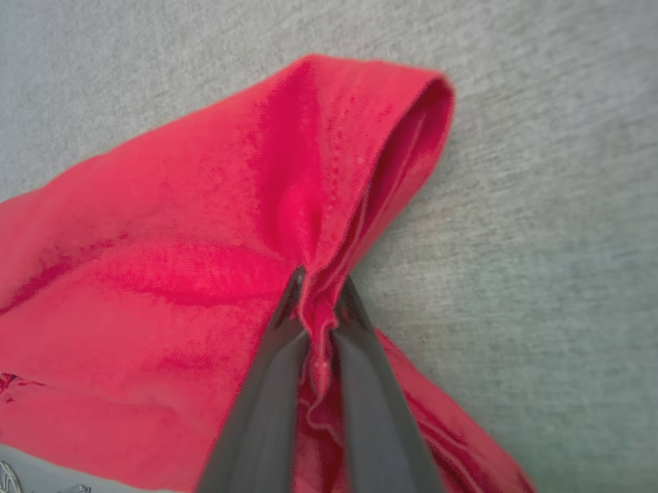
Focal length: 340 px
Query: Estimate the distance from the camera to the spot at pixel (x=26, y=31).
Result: About 16.5cm
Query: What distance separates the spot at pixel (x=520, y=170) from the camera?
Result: About 8.1cm
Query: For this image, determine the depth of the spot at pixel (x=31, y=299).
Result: About 15.4cm
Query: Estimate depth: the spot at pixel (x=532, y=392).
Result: About 8.6cm
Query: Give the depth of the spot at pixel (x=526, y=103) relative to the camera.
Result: About 8.0cm
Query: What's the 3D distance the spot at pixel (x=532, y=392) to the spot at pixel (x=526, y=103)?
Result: About 7.0cm
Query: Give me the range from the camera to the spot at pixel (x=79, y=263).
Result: About 13.6cm
